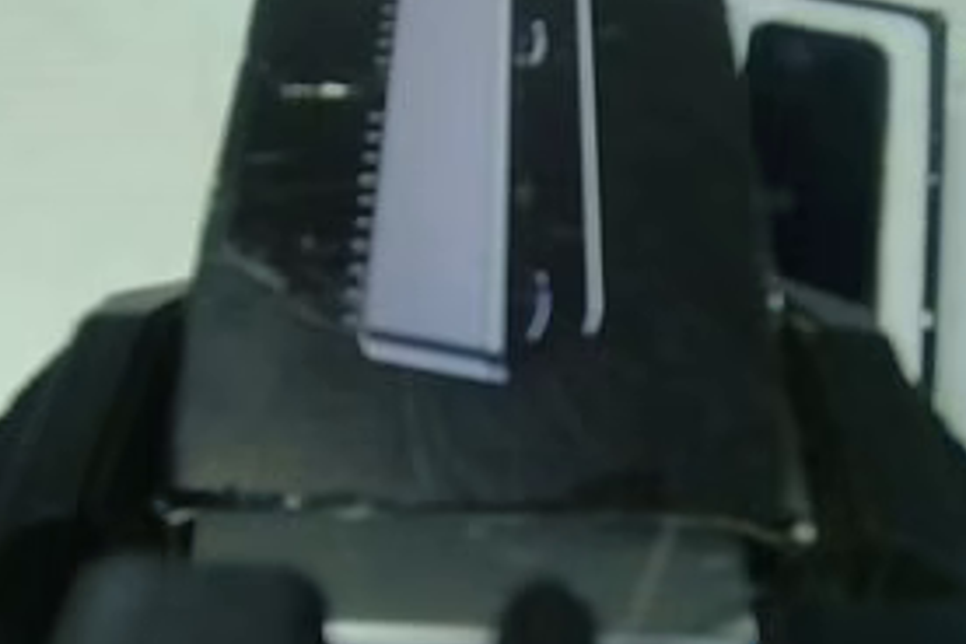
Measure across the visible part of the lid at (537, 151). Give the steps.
Real span: about 5.0 cm
Edge pixels: (231, 134), (752, 164)
Apparent span = sqrt((752 - 231)^2 + (164 - 134)^2) = 522 px
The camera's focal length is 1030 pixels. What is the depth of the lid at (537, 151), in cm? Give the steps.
Distance = focal length * real span / apparent span = 1030 * 5.0 / 522 = 9.9 cm
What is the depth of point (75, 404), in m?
0.084
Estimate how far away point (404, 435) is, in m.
0.083
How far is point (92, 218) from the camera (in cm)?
20.7
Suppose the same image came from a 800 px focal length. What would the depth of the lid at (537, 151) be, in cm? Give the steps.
Distance = focal length * real span / apparent span = 800 * 5.0 / 522 = 7.7 cm
